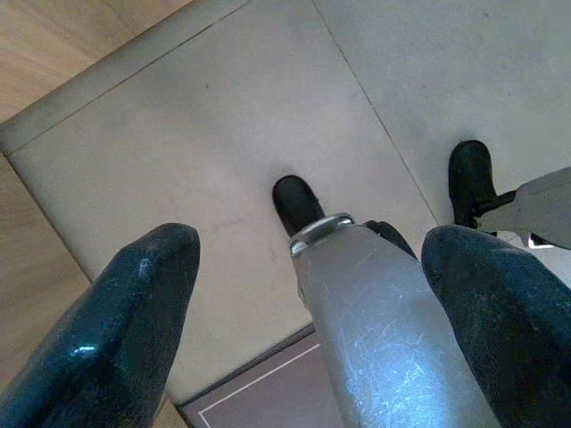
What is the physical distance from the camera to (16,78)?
0.513 metres

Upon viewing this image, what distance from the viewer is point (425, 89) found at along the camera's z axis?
0.610 metres

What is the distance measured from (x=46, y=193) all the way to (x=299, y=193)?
436 mm

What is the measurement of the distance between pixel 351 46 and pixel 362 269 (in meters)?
0.529

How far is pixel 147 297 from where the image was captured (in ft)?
0.217

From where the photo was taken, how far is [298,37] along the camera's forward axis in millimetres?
602

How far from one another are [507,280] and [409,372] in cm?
6.3

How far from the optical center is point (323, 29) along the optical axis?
1.972 ft

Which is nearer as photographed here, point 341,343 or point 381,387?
point 381,387

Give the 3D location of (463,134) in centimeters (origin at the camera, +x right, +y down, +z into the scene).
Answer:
(30.1, -13.4, 61.7)

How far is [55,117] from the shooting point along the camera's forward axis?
0.608 m

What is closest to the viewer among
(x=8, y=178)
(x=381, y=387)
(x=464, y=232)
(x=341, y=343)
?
(x=464, y=232)

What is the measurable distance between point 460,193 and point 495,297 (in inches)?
23.37

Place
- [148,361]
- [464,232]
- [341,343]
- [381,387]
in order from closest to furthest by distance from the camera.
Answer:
1. [148,361]
2. [464,232]
3. [381,387]
4. [341,343]

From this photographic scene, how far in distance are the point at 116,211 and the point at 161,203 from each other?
79 mm

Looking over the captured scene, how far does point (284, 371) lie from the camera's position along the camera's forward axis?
649 millimetres

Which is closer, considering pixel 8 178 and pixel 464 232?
pixel 464 232

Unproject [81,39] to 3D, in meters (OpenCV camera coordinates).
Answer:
(-0.291, -0.244, 0.510)

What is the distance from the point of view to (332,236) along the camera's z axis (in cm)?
28.2

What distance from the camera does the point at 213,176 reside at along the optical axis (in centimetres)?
62.5

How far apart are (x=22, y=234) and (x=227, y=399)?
17.34 inches

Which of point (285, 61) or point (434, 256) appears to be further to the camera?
point (285, 61)

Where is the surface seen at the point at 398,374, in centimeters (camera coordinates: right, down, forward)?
(3.6, 5.3, 11.8)
